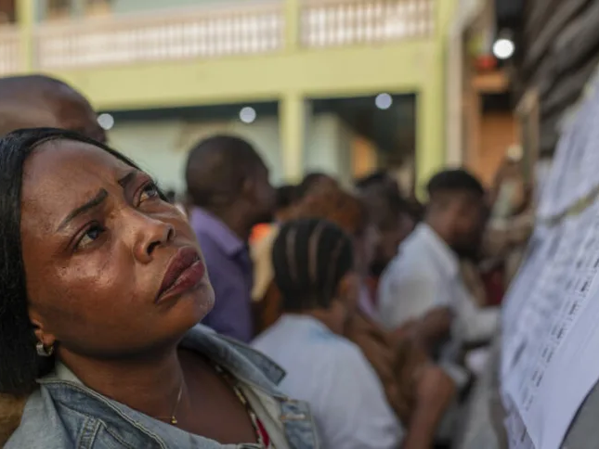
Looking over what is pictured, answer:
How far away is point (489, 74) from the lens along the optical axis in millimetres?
9848

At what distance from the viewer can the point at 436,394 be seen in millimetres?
2182

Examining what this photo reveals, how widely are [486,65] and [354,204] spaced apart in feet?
20.7

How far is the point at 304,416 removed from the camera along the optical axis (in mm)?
1391

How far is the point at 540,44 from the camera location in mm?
4588

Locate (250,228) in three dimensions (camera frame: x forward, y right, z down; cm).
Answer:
(278, -22, 2)

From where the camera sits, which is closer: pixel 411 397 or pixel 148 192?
pixel 148 192

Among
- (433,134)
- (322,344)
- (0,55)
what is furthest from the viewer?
(0,55)

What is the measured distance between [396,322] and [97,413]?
6.63ft

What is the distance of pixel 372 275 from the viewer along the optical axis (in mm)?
4556

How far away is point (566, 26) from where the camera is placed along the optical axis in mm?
3717

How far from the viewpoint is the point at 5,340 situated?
1040 millimetres

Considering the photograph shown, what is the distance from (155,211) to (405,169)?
45.9 feet

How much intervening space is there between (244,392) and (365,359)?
0.79 m

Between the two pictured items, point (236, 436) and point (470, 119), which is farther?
point (470, 119)

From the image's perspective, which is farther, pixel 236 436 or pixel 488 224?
pixel 488 224

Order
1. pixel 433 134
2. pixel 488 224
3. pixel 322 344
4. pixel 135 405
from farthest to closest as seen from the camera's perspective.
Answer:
pixel 433 134 > pixel 488 224 > pixel 322 344 > pixel 135 405

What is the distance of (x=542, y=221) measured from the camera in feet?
8.09

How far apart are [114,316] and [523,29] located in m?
5.67

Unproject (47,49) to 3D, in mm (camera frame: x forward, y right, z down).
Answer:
(10271, -4287, -2983)

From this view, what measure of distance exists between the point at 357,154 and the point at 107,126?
5041 mm

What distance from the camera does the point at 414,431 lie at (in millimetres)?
2119

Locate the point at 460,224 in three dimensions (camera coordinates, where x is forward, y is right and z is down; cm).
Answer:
(320, 83, 0)
